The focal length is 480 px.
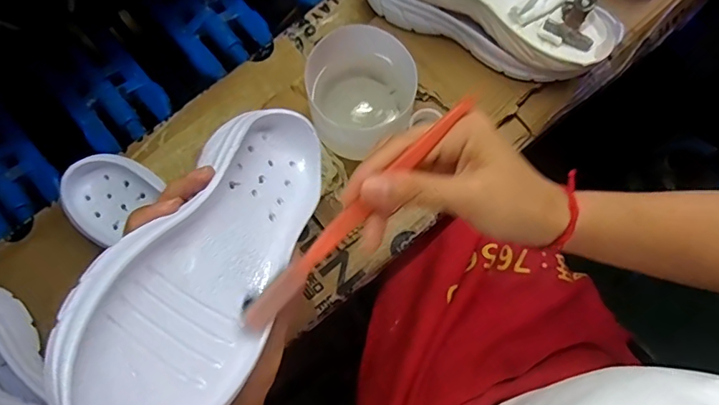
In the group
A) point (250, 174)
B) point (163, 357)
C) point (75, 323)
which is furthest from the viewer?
point (250, 174)

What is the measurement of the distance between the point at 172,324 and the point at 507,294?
339 mm

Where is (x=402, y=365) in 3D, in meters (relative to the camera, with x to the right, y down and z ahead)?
(0.040, 0.150, 0.438)

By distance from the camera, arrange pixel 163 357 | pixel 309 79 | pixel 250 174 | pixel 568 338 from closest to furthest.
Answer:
pixel 163 357
pixel 250 174
pixel 309 79
pixel 568 338

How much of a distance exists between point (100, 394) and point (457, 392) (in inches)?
12.00

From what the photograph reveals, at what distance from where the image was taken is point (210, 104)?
1.598 feet

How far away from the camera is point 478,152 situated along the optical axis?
0.260 m

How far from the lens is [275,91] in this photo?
1.601 feet

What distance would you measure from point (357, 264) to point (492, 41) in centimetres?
25.1

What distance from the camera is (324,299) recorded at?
1.462 ft

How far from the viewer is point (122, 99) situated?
52.0cm

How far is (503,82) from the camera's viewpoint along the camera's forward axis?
1.588 ft

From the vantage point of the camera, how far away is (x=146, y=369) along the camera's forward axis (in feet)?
0.673

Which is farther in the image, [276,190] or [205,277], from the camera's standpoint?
[276,190]

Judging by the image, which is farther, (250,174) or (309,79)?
(309,79)

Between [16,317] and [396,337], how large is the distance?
33.8 centimetres

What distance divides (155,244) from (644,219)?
27.4 centimetres

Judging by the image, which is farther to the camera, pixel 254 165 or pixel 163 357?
pixel 254 165

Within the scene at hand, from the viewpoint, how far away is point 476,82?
0.484 metres

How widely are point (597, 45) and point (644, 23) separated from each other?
100mm

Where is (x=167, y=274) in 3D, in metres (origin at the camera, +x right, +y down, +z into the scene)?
(-0.095, 0.036, 0.238)

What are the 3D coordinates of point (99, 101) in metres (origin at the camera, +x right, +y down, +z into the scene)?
(-0.283, -0.110, 0.522)

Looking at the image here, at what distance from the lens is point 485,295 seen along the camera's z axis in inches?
18.31
